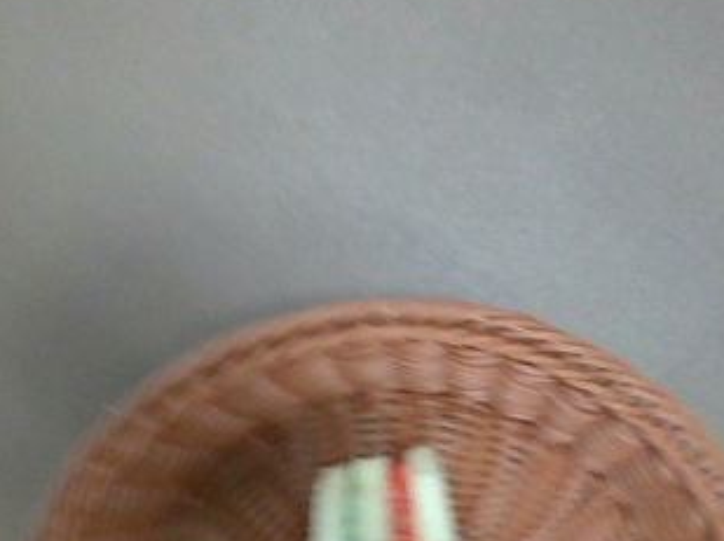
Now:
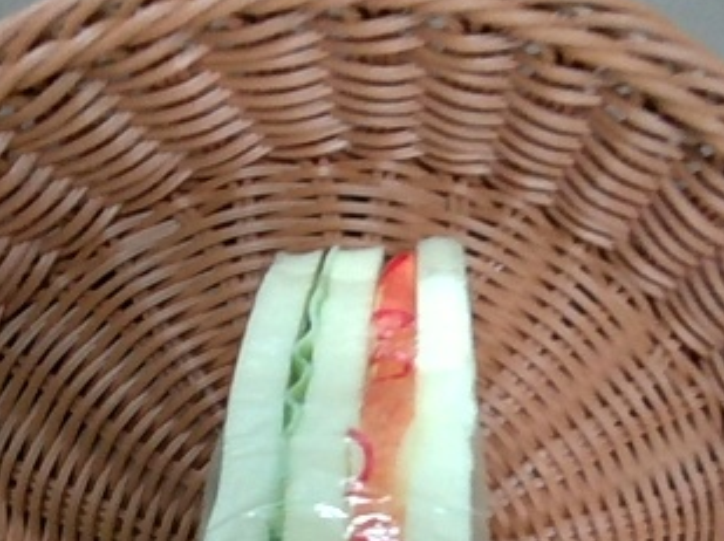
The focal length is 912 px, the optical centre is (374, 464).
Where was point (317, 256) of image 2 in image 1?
[344, 467]
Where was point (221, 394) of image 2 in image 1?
out of view
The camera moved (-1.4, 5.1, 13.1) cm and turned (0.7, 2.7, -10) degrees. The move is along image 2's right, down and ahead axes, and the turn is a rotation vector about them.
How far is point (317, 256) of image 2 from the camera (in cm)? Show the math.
In image 1: (344, 467)
Lens distortion: small
Without the rotation = (344, 467) rotated by (-0.7, -2.7, 10) degrees = (300, 469)
Parallax in y = 469 − 256 = 213 px
Pixels from centre = 469 − 464 = 5 px
Depth = (focal length × move down − pixels from centre × move ahead) ÷ parallax = (912 × 5.1 − 5 × 13.1) ÷ 213 = (4651.2 − 65.5) ÷ 213 = 4585.7 ÷ 213 = 21.5 cm
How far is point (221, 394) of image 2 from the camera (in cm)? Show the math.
In image 1: out of view, so can't triangulate
Depth by eye ≈ 23.6 cm
